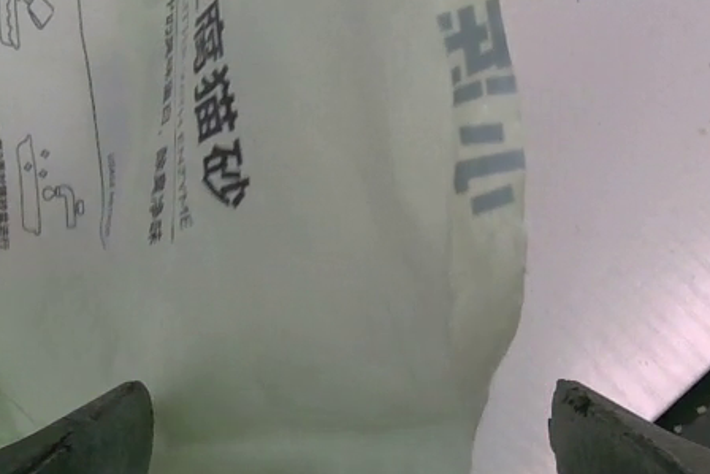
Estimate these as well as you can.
- Tell me whether the jaws would still fall short of the bag at <84, 160> once pushed 3.2 cm along their axis.
- yep
- Is the pointing axis of your fingers within 4 cm of the bag at <84, 160>?
- nope
